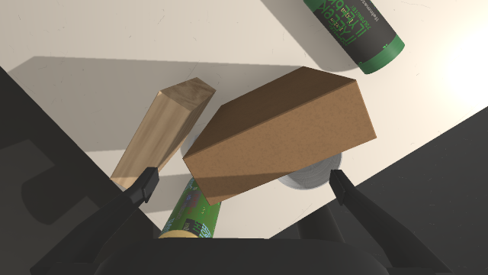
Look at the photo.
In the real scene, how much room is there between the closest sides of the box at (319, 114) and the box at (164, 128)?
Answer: 0.6 in.
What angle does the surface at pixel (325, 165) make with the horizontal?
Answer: 88°.
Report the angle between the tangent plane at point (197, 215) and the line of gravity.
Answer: 0°.
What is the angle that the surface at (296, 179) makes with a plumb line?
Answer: 2°.
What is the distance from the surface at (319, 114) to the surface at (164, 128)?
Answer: 4.9 in.
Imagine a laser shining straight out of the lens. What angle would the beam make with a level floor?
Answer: 72°.
